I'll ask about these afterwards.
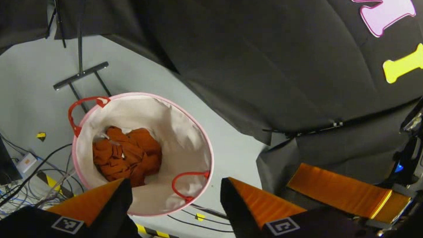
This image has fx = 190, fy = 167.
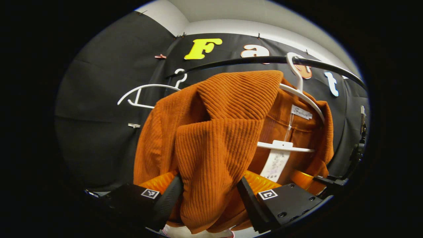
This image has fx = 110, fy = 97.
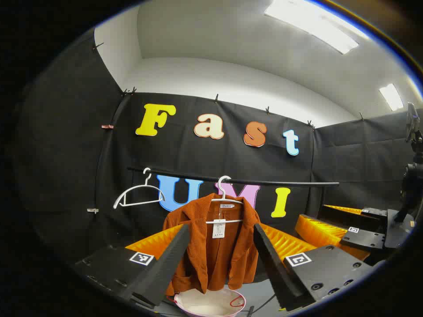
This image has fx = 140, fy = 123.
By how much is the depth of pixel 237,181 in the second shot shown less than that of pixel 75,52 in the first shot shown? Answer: 69.9 cm.
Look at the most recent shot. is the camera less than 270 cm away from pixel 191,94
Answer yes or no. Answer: Yes.
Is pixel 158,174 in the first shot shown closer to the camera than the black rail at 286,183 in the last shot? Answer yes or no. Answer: No.
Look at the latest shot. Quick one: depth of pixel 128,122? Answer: 102.9 cm.
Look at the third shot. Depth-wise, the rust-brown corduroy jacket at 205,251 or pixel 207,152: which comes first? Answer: The rust-brown corduroy jacket at 205,251.
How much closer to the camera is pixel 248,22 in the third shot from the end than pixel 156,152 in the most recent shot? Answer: 42.6 cm.
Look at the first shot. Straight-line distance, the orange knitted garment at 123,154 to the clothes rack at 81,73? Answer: 52.7 cm.
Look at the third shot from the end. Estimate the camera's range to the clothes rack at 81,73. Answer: 77.4 cm.
